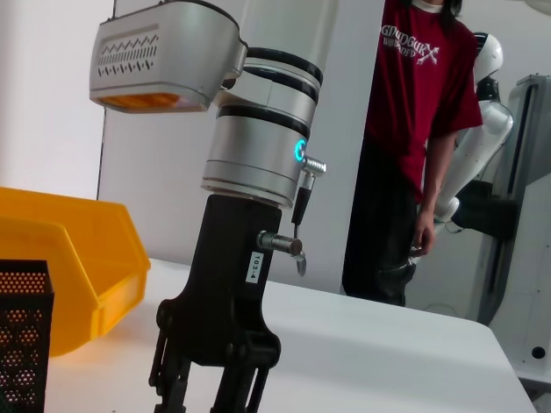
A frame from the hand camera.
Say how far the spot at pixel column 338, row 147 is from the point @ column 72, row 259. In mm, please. 460 mm
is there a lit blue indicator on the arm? Yes, it's lit.
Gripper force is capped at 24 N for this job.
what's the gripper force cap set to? The gripper force cap is 24 N.
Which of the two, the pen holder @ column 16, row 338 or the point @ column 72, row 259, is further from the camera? the point @ column 72, row 259
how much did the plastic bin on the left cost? Can't tell the bin's price from a photo.
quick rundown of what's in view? A silver and black robot arm with a gripper reaches down over a white table, with a yellow bin and a black mesh container on the left. A person in a dark red t-shirt and black pants stands behind the table. Part of another white robot is visible at the right.
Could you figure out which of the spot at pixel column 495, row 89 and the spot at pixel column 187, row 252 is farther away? the spot at pixel column 495, row 89
